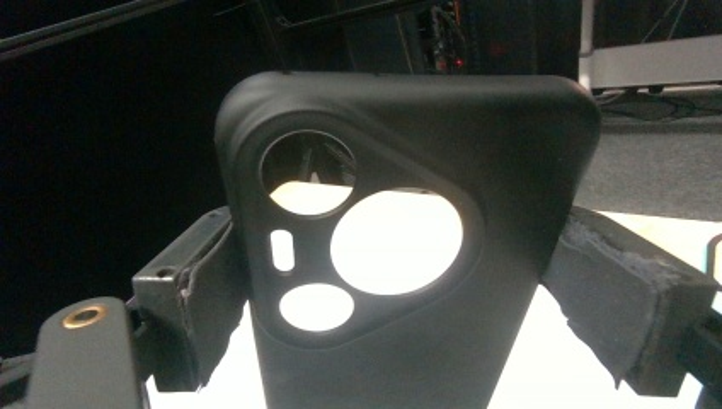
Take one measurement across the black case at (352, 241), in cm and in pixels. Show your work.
Real size ≈ 7.0 cm
Edges: (242, 241), (555, 241)
Apparent size = 555 - 242 = 313 px
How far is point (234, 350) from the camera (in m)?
0.387
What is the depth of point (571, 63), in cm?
182.3
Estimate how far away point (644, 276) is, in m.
0.064
